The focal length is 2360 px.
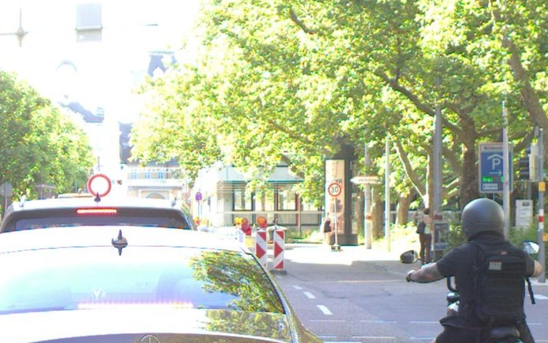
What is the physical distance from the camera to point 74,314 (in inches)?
392

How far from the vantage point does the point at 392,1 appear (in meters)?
69.6

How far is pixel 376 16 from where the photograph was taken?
234 feet

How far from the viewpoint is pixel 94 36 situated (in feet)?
170

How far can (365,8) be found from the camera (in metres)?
70.9

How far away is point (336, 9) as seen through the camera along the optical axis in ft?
255

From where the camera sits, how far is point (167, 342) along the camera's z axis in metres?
9.65

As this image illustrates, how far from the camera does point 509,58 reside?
59241 mm
